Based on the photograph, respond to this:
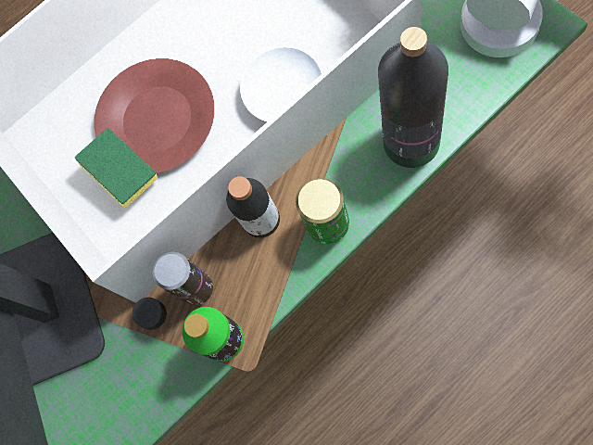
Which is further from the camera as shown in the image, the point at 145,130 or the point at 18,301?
the point at 145,130

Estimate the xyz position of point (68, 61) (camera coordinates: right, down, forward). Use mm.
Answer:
(-383, -270, 1224)

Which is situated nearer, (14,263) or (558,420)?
(14,263)

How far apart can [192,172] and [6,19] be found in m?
1.319

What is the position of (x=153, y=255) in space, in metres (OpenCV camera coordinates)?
(-0.203, 0.047, 1.036)

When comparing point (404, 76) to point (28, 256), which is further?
point (28, 256)

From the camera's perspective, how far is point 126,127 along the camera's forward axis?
1206 mm

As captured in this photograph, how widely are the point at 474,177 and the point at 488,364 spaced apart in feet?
1.513

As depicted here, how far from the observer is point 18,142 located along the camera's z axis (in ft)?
4.044

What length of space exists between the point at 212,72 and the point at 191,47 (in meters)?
0.063

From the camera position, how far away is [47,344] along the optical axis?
1.118 meters

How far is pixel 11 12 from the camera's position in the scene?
216.7cm

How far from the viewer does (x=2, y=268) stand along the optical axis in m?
1.002

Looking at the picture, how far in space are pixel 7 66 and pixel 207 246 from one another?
1.374ft

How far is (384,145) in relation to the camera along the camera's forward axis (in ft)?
3.648

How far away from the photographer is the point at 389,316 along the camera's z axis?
1759mm

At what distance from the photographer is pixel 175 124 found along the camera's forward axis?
1.195 m
